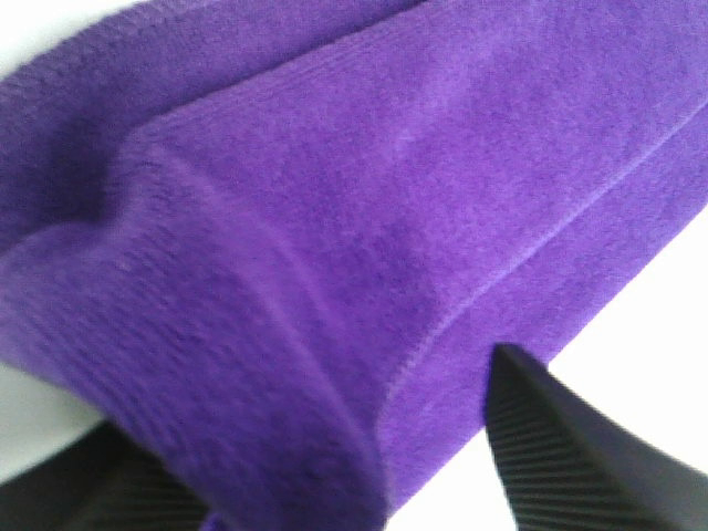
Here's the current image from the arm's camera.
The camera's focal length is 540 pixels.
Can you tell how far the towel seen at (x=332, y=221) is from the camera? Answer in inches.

4.7 inches

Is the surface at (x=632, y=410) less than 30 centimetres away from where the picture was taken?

Yes

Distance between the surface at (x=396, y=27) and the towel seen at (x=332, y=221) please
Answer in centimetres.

4.8 centimetres

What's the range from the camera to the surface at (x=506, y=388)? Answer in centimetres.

10.6 centimetres

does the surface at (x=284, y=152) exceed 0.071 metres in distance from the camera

Yes

